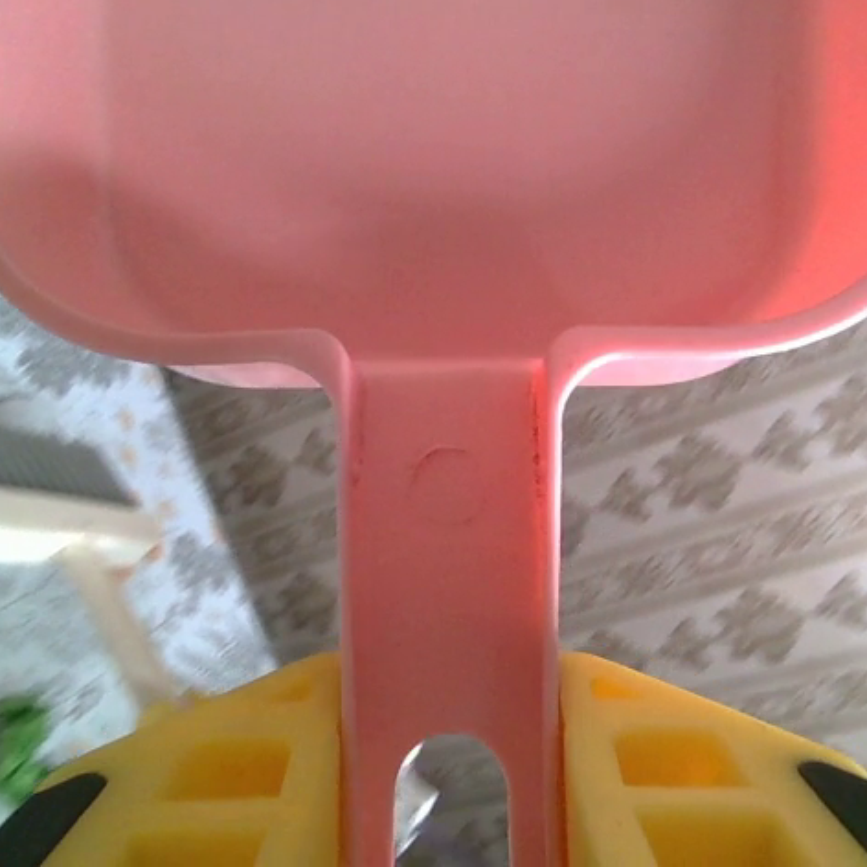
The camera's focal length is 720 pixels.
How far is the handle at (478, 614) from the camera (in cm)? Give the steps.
Physical span ~ 2.4 cm
Endpoints: (344, 615), (555, 614)
Span in the image = sqrt((555 - 344)**2 + (615 - 614)**2) = 211 px
Depth = focal length * physical span / span in the image = 720 * 2.4 / 211 = 8.2 cm
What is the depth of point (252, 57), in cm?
12.1
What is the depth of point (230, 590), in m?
0.672
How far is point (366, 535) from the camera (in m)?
0.081
